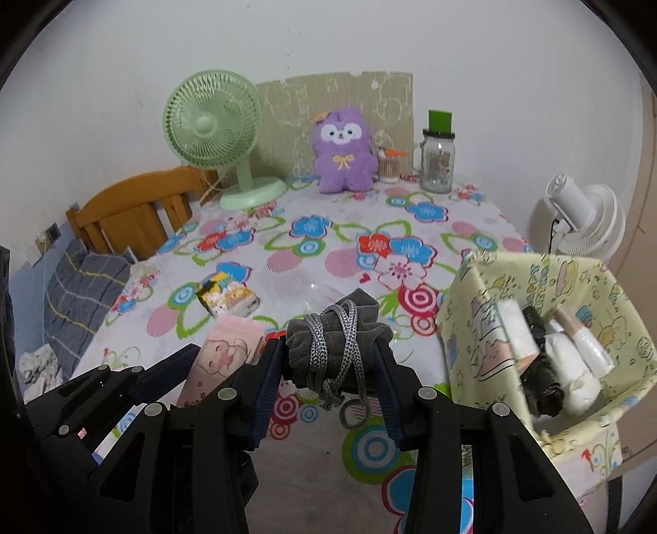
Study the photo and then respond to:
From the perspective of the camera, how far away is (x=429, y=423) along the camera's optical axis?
6.3 centimetres

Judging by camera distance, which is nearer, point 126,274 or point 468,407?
point 468,407

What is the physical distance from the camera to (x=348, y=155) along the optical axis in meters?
0.489

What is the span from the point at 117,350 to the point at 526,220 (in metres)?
1.070

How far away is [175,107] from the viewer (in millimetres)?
336

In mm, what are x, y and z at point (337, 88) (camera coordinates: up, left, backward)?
(471, -26, -487)

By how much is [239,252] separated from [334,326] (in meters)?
0.318

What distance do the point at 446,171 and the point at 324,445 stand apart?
53.2 centimetres

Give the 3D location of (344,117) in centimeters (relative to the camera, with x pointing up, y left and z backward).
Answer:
(38.4, -4.3, -50.2)

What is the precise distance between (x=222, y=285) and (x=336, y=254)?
161mm

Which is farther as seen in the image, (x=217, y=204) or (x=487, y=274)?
(x=217, y=204)

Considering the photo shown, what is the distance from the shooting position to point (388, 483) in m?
0.139

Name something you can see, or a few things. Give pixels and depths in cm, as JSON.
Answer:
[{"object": "yellow bin", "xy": [468, 328], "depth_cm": 15.6}, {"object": "grey pouch", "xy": [332, 349], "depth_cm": 11.0}]

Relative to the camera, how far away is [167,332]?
0.274 meters

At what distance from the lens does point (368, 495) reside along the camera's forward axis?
0.134 metres

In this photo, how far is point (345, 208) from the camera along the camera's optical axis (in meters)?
0.471

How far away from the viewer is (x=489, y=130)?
0.484 m

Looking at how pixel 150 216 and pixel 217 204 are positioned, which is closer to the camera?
pixel 217 204
